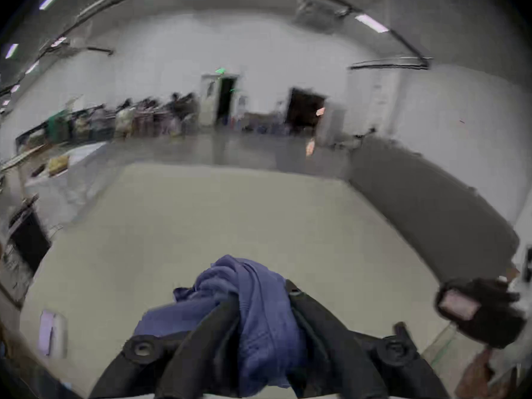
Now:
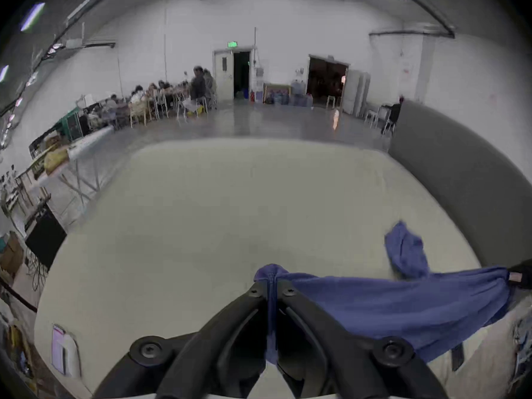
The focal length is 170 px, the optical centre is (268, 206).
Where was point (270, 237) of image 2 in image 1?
[234, 247]
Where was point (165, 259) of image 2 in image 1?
[151, 260]
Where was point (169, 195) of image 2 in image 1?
[155, 211]
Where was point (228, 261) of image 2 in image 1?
[200, 263]
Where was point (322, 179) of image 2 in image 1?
[282, 205]
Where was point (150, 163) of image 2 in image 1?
[137, 181]
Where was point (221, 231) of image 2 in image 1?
[196, 241]
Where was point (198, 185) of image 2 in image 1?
[179, 205]
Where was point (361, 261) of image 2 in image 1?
[306, 268]
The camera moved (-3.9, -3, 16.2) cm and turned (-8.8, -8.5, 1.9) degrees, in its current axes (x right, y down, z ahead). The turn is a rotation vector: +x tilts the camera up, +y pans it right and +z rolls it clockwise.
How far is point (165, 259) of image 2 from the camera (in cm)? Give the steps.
Same point in image 1: (151, 260)
Lens distortion: too large to triangulate
Depth: about 41.9 cm
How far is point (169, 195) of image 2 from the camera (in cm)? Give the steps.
Same point in image 1: (155, 211)
Lens distortion: too large to triangulate
Depth: about 62.9 cm
